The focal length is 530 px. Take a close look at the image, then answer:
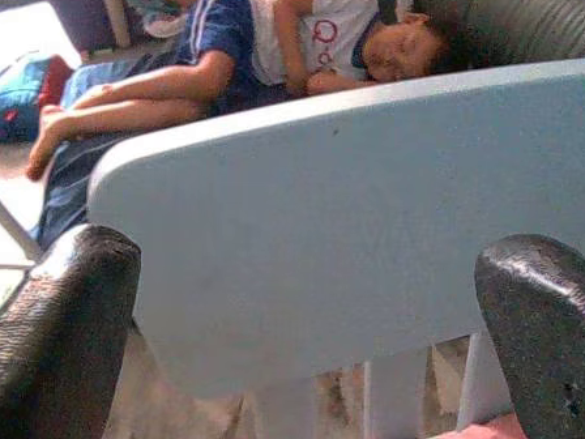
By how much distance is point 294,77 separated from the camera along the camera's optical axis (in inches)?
40.65

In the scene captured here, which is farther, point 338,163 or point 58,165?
point 58,165

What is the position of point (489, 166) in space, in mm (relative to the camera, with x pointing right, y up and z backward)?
(117, 31, -322)

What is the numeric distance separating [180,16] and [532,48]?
32.30 inches

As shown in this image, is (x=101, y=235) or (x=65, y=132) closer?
(x=101, y=235)

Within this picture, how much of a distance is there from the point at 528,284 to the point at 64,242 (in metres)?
0.08

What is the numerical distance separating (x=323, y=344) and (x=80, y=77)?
0.95m

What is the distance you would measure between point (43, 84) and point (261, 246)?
118.3cm

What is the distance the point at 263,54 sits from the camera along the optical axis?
40.80 inches

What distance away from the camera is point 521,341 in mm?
88

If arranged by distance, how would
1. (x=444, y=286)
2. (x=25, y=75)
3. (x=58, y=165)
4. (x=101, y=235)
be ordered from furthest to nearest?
(x=25, y=75) → (x=58, y=165) → (x=444, y=286) → (x=101, y=235)

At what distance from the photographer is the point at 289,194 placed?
0.962ft

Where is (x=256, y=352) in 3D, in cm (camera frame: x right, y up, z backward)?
(-2.4, -8.7, -34.5)

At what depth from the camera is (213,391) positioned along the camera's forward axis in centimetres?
35.1

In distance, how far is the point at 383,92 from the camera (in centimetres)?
29.9

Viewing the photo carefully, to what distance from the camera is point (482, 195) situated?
0.33m

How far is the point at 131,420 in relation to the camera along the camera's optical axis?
810 millimetres

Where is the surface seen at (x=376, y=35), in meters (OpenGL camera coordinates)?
(0.162, 0.354, -1.040)

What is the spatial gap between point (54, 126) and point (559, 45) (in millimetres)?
879

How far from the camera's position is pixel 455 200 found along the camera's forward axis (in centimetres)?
32.7

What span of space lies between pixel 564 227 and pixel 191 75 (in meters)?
0.74

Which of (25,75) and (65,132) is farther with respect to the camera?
(25,75)

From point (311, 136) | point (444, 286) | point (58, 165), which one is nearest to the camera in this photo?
point (311, 136)
